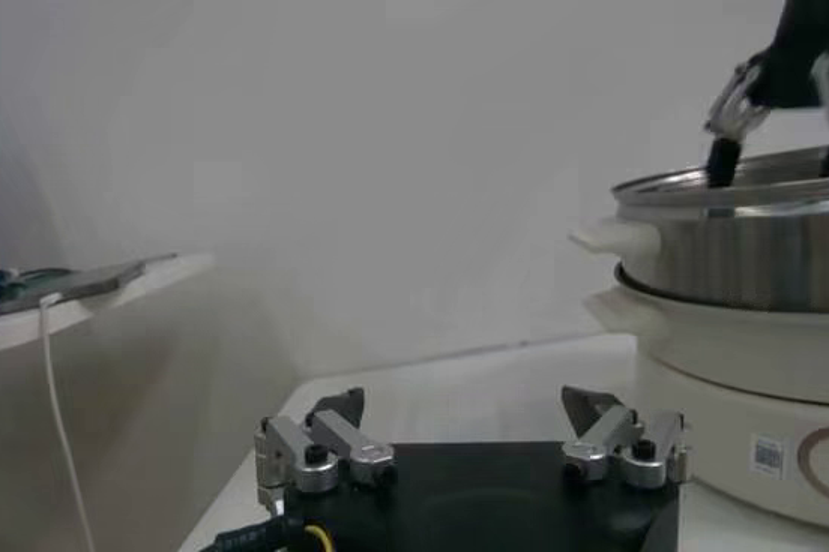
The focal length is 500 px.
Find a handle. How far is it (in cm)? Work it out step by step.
Position in the image: (625, 315)
Edges: (618, 332), (637, 298)
Size in pixels = sqrt((637 - 618)^2 + (332 - 298)^2) = 39 px
Actual size ≈ 2.8 cm
Distance from the camera = focal length * actual size / size in pixels = 500 * 2.8 / 39 = 35.9 cm
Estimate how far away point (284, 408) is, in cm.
64.7
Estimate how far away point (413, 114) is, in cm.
65.9
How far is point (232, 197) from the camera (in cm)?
69.2
